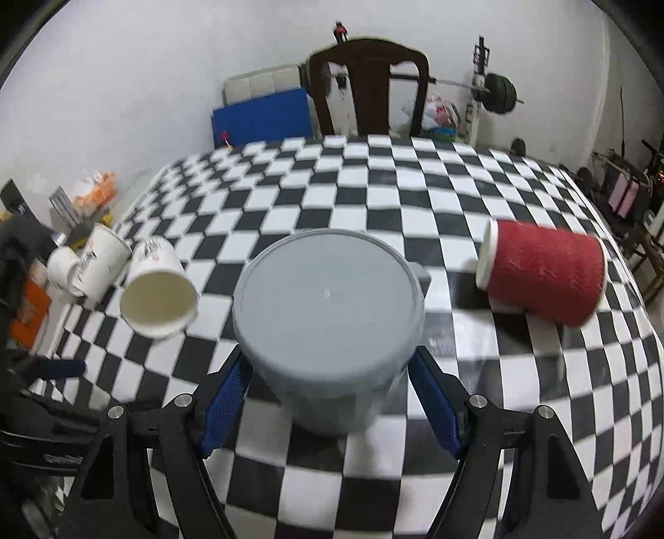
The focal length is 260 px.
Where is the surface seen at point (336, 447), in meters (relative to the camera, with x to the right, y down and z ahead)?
(0.004, 0.107, 0.139)

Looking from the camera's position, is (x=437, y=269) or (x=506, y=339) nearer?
(x=506, y=339)

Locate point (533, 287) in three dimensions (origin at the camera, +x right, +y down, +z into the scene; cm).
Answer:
(15.2, 0.4, 14.7)

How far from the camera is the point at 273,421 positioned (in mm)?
152

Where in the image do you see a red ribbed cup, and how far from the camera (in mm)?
(544, 276), 138 mm

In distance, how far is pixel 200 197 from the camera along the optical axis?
0.33m

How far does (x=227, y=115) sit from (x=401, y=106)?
4.601ft

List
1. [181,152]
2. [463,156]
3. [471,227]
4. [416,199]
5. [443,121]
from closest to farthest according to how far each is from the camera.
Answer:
[471,227] < [416,199] < [463,156] < [181,152] < [443,121]

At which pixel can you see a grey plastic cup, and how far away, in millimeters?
(328,311), 89 millimeters

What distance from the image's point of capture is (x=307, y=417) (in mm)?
110

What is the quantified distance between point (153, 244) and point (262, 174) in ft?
0.66

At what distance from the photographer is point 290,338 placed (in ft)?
0.27

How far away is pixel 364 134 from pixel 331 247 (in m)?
0.85

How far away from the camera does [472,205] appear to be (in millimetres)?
266

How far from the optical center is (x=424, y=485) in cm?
11.6

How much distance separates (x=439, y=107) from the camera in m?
1.33

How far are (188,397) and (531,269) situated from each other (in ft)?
0.70

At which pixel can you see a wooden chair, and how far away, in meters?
(369, 83), 0.666 meters

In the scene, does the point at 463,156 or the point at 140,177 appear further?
the point at 140,177

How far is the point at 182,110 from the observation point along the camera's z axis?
700mm
